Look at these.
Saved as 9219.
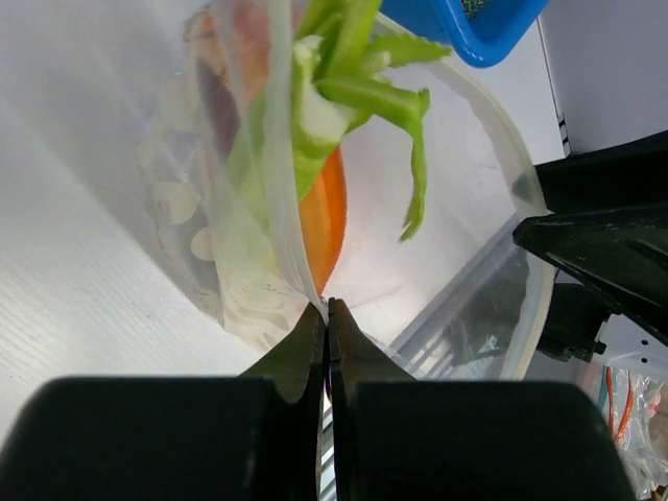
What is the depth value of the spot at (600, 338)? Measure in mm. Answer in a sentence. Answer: The camera depth at the spot at (600, 338) is 434 mm.
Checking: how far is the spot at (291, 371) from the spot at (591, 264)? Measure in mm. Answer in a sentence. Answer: Between the spot at (291, 371) and the spot at (591, 264), the distance is 124 mm.
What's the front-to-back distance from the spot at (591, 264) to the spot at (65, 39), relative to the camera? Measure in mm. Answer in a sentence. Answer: Behind the spot at (591, 264), at a greater camera distance, sits the spot at (65, 39), by 113 mm.
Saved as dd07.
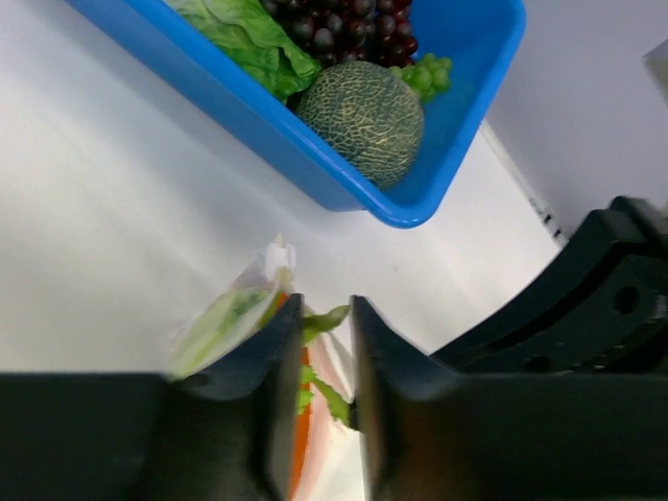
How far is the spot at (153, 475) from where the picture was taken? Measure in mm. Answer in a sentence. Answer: In this image, the depth of the spot at (153, 475) is roughly 31 mm.
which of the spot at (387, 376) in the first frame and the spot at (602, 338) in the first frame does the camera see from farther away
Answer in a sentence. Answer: Of the spot at (387, 376) in the first frame and the spot at (602, 338) in the first frame, the one sitting further away is the spot at (602, 338) in the first frame.
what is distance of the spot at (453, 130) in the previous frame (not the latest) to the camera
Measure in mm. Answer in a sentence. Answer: The estimated depth of the spot at (453, 130) in the previous frame (not the latest) from the camera is 466 mm.
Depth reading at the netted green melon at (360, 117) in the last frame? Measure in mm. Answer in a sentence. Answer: The netted green melon at (360, 117) in the last frame appears at a camera distance of 315 mm.
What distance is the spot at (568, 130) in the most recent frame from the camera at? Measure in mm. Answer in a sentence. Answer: The spot at (568, 130) in the most recent frame is at a depth of 548 mm.
